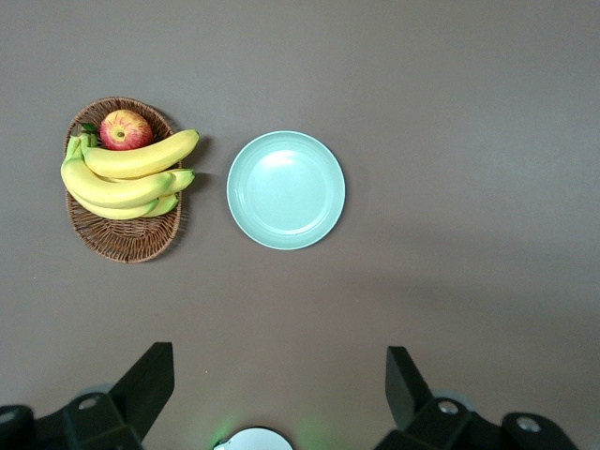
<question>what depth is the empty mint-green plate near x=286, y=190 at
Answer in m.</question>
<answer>0.629 m</answer>
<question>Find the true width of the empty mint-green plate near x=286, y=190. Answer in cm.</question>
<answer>20.0 cm</answer>
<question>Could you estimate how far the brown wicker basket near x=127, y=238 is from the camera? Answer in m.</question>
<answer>0.656 m</answer>
